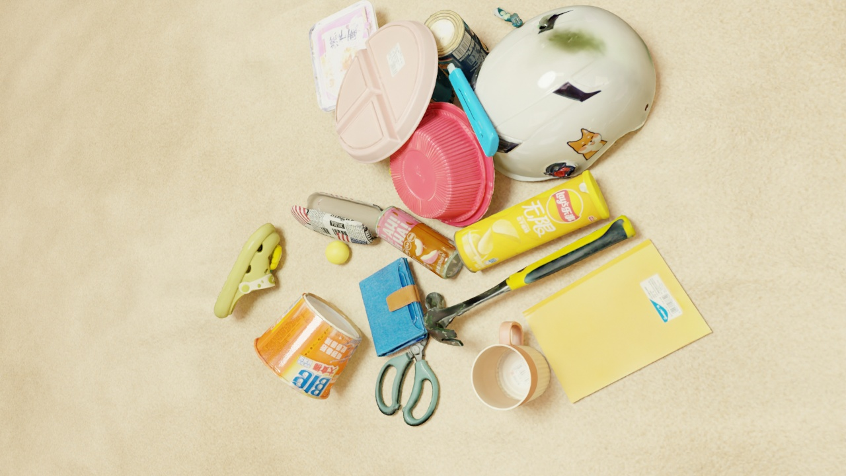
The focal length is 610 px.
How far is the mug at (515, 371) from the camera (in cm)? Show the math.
Opposite edges: (500, 325), (547, 388)
Real size across the view ~ 10.8 cm
Size in the image = sqrt((547 - 500)**2 + (388 - 325)**2) = 79 px
Distance = focal length * real size / size in the image = 610 * 10.8 / 79 = 83.4 cm
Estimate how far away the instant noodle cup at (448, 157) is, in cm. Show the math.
Opposite edges: (441, 102), (442, 222)
Real size across the view ~ 17.8 cm
Size in the image = sqrt((442 - 441)**2 + (222 - 102)**2) = 120 px
Distance = focal length * real size / size in the image = 610 * 17.8 / 120 = 90.5 cm
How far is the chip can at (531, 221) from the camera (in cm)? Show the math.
Opposite edges: (458, 251), (602, 192)
Real size across the view ~ 22.3 cm
Size in the image = sqrt((602 - 458)**2 + (251 - 192)**2) = 156 px
Distance = focal length * real size / size in the image = 610 * 22.3 / 156 = 87.2 cm
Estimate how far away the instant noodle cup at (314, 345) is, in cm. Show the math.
Opposite edges: (255, 339), (329, 394)
Real size across the view ~ 14.7 cm
Size in the image = sqrt((329 - 255)**2 + (394 - 339)**2) = 92 px
Distance = focal length * real size / size in the image = 610 * 14.7 / 92 = 97.5 cm
